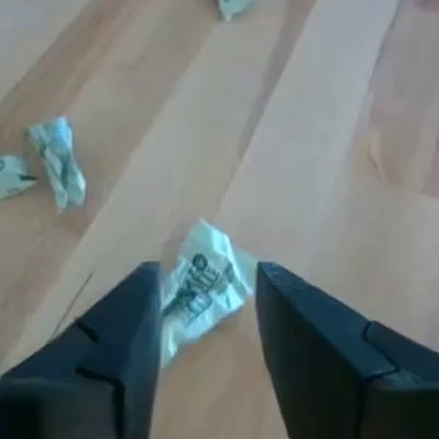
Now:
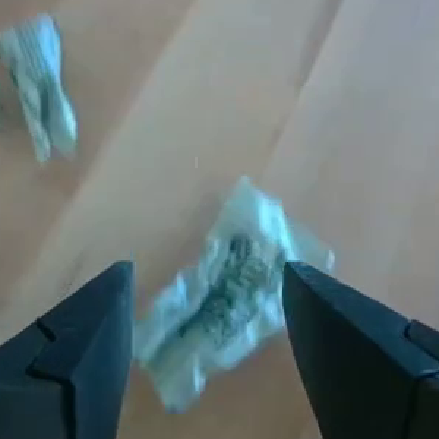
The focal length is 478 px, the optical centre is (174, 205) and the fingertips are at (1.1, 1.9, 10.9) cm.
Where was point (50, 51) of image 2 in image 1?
[66, 137]
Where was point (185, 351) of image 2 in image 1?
[164, 328]
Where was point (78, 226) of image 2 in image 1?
[87, 253]
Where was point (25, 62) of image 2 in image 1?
[51, 144]
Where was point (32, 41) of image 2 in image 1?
[55, 131]
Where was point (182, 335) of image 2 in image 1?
[163, 319]
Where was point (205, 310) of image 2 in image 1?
[177, 302]
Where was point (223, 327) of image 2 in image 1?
[189, 313]
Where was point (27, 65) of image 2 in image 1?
[52, 145]
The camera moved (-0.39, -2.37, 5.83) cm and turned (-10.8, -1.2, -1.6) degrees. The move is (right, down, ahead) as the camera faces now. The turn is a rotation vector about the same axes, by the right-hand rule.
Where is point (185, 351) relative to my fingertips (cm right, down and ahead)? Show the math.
Same point in image 1: (164, 328)
Lens distortion: small
Without the rotation = (164, 328) rotated by (10.8, 1.2, 1.6) degrees = (172, 235)
Parallax in y = 235 - 351 = -116 px
Pixels from centre = 235 - 205 = 30 px
Depth = (focal length * move down - pixels from centre * move ahead) / parallax = (478 * (-2.37) - 30 * 5.83) / (-116) = (-1132.86 - 174.9) / (-116) = -1307.76 / (-116) = 11.3 cm
Right of the camera = (x - centre x) * depth / focal length = (185 - 174) * 11.3 / 478 = 0.3 cm
Down from the camera = (y - centre y) * depth / focal length = (351 - 205) * 11.3 / 478 = 3.5 cm
From the fingertips = (right, down, depth) - fingertips = (0.3, 3.5, 11.3) - (1.1, 1.9, 10.9) = (-0.8, 1.6, 0.4) cm
Between the fingers? maybe
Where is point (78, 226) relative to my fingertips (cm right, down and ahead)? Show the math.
Same point in image 1: (87, 253)
Lens distortion: small
Without the rotation = (87, 253) rotated by (10.8, 1.2, 1.6) degrees = (97, 160)
Parallax in y = 160 - 226 = -66 px
Pixels from centre = 160 - 205 = -45 px
Depth = (focal length * move down - pixels from centre * move ahead) / parallax = (478 * (-2.37) - (-45) * 5.83) / (-66) = (-1132.86 - (-262.35)) / (-66) = -870.51 / (-66) = 13.2 cm
Right of the camera = (x - centre x) * depth / focal length = (78 - 174) * 13.2 / 478 = -2.7 cm
Down from the camera = (y - centre y) * depth / focal length = (226 - 205) * 13.2 / 478 = 0.6 cm
From the fingertips = (right, down, depth) - fingertips = (-2.7, 0.6, 13.2) - (1.1, 1.9, 10.9) = (-3.8, -1.3, 2.3) cm
Between the fingers? no
